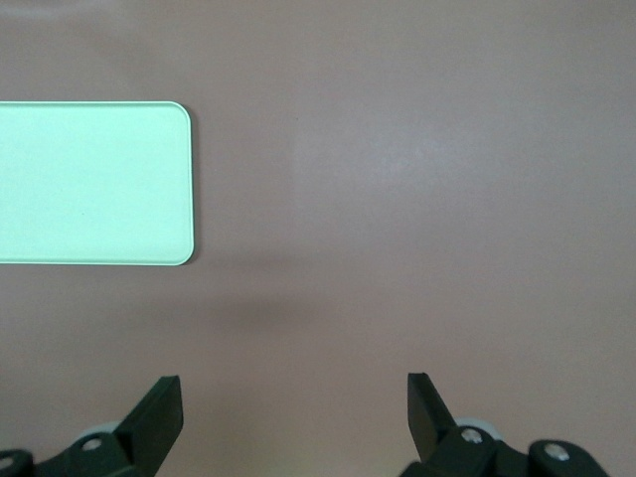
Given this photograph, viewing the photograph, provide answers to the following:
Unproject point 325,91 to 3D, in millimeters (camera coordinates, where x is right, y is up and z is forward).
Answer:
(8, 235, 608)

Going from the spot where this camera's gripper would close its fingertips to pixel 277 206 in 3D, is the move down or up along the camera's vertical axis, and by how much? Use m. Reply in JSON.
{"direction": "up", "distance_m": 0.115}

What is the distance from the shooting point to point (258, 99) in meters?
0.613

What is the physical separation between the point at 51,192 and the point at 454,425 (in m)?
0.728

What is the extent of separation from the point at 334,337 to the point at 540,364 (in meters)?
0.352

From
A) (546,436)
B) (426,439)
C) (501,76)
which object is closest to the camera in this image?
(426,439)

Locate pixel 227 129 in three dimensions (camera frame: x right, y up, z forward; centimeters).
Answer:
(-15.1, 17.9, 62.1)

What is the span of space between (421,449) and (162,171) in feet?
1.997

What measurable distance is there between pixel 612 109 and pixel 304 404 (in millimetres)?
695

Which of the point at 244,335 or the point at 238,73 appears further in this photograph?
the point at 244,335

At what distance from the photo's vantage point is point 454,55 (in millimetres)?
595

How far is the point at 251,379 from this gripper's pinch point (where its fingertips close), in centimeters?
54.7

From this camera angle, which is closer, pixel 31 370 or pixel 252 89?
pixel 252 89

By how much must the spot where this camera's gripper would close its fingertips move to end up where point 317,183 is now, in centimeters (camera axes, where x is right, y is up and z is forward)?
(0.6, 15.2, 46.2)

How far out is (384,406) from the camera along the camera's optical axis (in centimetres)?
66.5

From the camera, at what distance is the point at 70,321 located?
0.668 m

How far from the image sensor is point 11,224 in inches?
25.22

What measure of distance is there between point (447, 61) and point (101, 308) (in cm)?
70.5

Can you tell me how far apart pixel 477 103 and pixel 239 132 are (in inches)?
14.96

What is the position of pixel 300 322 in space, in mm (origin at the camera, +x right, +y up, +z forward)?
(-34, -140, 653)

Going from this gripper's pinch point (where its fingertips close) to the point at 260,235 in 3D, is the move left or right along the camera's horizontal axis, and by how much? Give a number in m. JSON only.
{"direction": "left", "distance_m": 0.088}

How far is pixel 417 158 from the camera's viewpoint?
24.22 inches

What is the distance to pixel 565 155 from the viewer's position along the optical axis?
23.85 inches

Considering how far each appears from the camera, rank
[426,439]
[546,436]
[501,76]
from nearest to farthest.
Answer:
[426,439], [501,76], [546,436]

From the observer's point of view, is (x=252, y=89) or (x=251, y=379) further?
(x=251, y=379)

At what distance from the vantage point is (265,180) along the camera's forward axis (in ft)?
2.061

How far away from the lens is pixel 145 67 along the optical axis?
0.613m
